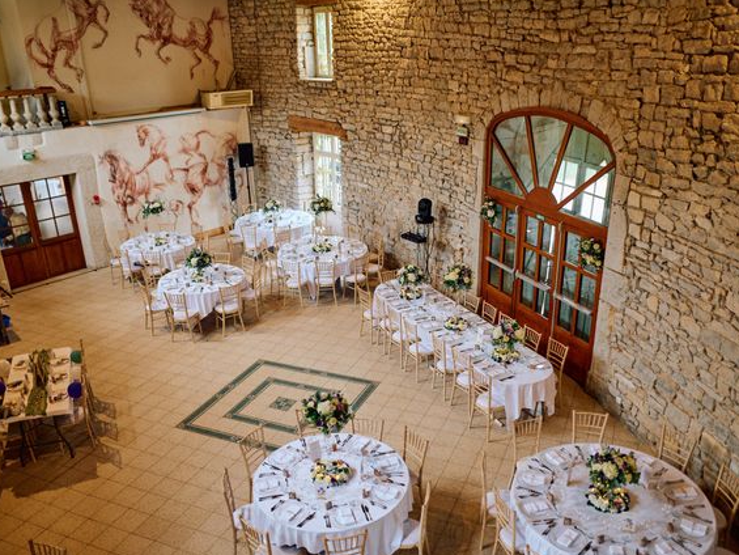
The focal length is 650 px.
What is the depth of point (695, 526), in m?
5.645
